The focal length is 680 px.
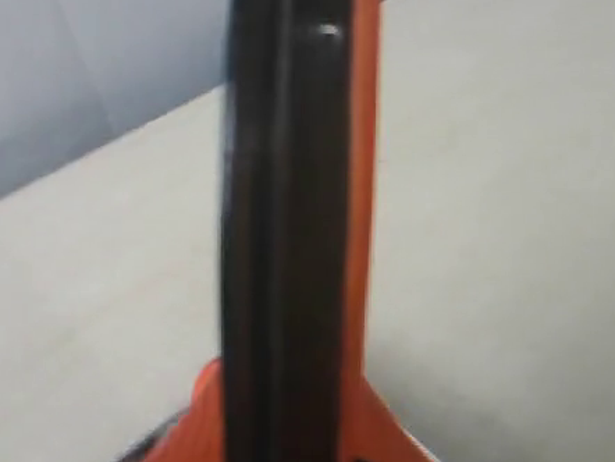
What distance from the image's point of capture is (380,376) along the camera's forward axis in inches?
17.60

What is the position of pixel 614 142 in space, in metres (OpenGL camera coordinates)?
(0.253, 0.073, -0.583)

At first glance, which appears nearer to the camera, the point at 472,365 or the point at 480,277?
the point at 472,365

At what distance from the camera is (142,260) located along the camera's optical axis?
532 millimetres

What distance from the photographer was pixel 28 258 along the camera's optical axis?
543 mm

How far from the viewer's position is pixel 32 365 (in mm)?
474

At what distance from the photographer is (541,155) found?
1.898 ft

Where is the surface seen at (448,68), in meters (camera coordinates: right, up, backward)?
(0.137, 0.158, -0.676)

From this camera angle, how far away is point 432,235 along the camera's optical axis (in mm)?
526

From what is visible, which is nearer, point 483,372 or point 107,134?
point 483,372

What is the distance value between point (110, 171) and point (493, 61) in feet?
1.248

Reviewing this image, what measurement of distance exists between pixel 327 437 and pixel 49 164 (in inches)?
25.72

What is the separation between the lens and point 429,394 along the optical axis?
435 mm

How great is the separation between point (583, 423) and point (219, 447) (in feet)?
1.264

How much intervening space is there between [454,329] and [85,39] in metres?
0.414

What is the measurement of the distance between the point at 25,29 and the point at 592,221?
0.485 meters

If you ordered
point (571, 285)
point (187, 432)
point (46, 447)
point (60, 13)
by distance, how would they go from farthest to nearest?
point (60, 13) → point (571, 285) → point (46, 447) → point (187, 432)

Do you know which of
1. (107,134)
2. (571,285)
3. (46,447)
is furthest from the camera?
(107,134)

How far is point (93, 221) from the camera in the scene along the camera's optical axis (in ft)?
1.855

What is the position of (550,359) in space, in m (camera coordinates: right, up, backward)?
(0.154, -0.082, -0.446)

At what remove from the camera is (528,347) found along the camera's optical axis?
45.3cm

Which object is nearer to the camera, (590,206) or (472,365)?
(472,365)

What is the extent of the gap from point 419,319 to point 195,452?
1.319 ft
